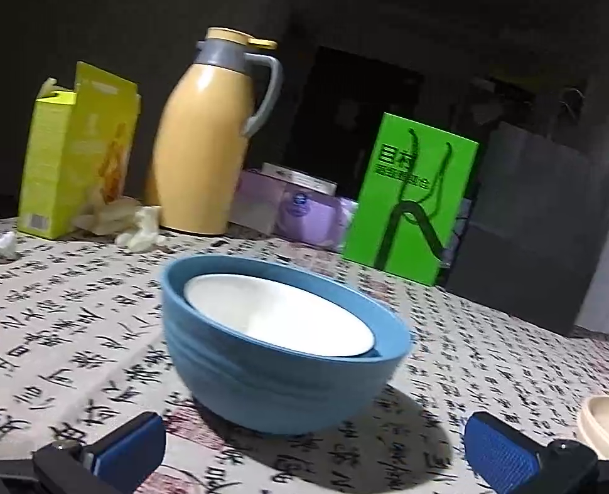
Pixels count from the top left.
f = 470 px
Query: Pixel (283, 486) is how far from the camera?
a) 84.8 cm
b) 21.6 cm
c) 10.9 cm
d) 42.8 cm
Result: b
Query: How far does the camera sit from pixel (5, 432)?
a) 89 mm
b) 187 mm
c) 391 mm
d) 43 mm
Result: b
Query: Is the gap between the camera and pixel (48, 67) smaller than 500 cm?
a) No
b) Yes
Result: b
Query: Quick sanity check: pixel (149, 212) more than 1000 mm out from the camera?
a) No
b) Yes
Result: a
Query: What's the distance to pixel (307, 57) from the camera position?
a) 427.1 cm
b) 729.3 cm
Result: a
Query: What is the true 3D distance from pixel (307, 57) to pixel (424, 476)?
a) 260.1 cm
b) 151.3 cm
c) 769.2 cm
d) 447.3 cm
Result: d
